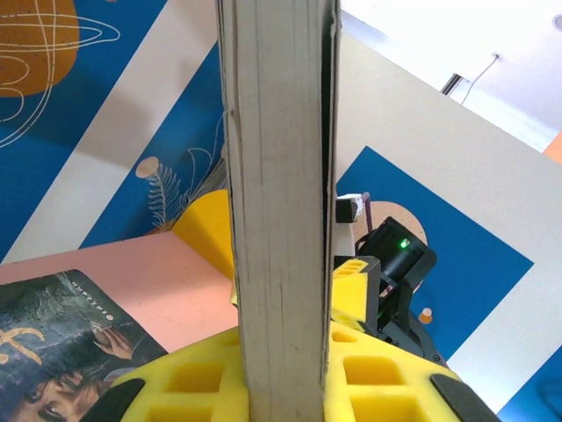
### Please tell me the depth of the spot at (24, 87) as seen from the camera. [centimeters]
40.5 cm.

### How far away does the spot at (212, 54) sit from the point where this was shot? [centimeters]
60.5 cm.

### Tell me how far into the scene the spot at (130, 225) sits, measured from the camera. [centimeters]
73.1 cm.

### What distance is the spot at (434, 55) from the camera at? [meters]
2.893 m.

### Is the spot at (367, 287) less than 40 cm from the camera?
Yes.

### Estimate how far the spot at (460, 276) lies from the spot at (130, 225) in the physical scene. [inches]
27.7 in.

